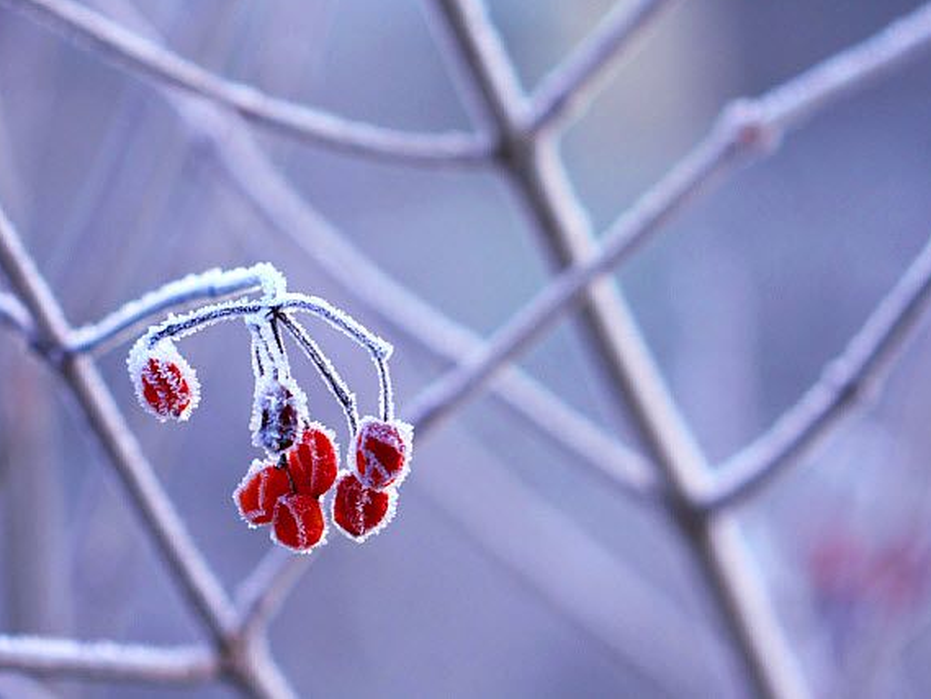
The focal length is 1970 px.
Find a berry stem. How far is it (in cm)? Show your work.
Position in the image: (179, 298)
Opposite edges: (69, 339), (275, 269)
Size in the image = sqrt((275 - 69)**2 + (339 - 269)**2) = 218 px
Actual size ~ 2.5 cm
Distance from the camera = focal length * actual size / size in the image = 1970 * 2.5 / 218 = 22.6 cm
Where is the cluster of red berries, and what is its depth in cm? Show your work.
Position in the image: (292, 452)
Opposite edges: (131, 357), (393, 511)
Size in the image = sqrt((393 - 131)**2 + (511 - 357)**2) = 304 px
Actual size ~ 3.7 cm
Distance from the camera = focal length * actual size / size in the image = 1970 * 3.7 / 304 = 24.0 cm
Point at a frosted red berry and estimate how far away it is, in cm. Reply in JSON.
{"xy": [164, 382], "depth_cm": 23.8}
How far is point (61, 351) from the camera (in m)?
0.255
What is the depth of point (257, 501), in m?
0.239
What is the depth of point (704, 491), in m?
0.360
